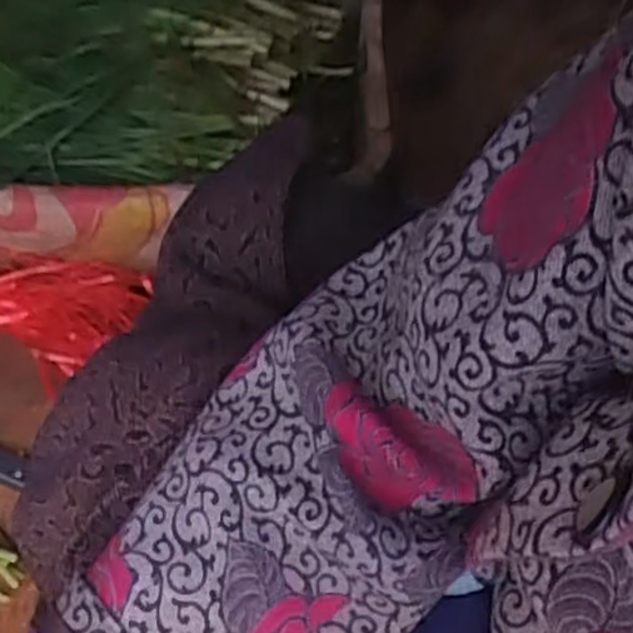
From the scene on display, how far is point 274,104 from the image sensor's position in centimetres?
88.2

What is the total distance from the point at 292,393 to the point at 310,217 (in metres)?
0.222

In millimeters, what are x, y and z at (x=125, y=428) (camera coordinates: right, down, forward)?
(-100, 59, 444)

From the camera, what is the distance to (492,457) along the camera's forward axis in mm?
305

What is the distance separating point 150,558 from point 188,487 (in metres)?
0.033

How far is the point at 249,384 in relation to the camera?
1.265 ft

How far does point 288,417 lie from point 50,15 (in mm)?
657

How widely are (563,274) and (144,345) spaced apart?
0.894 feet

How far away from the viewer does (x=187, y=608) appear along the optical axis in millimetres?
335

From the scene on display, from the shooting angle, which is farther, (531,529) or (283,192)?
(283,192)

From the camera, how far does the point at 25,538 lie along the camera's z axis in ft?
1.654

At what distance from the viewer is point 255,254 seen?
547 millimetres

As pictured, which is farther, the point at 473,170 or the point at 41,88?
the point at 41,88

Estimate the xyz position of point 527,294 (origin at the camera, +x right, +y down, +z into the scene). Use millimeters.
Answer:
(66, -6, 279)

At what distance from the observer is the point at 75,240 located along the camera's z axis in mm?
823

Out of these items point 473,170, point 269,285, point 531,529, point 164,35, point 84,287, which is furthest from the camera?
point 164,35

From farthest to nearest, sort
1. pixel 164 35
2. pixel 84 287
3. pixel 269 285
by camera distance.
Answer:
pixel 164 35
pixel 84 287
pixel 269 285

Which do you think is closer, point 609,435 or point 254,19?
point 609,435

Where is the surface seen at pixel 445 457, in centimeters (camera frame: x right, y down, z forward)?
(4.8, 5.3, 32.3)

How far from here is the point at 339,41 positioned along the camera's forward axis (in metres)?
0.980

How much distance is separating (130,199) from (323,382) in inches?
20.10

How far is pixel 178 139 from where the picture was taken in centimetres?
84.9

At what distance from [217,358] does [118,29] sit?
1.731 ft
